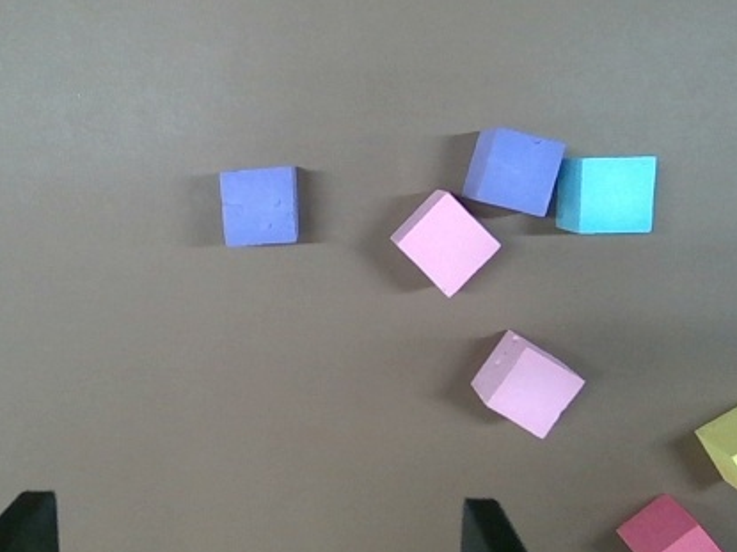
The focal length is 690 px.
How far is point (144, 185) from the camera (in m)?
0.62
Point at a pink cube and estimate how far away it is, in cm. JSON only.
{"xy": [675, 549], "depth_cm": 59.9}
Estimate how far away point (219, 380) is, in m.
0.65
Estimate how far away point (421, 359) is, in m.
0.64
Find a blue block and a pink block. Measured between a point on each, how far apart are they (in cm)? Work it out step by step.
Blue block: pixel (514, 169), depth ≈ 55.1 cm
Pink block: pixel (443, 238), depth ≈ 55.9 cm
Difference across the image ≈ 7.8 cm
Depth difference = 55.9 - 55.1 = 0.8 cm
Total distance = √(difference across the image² + depth difference²) = √(7.8² + 0.8²) = 7.8 cm
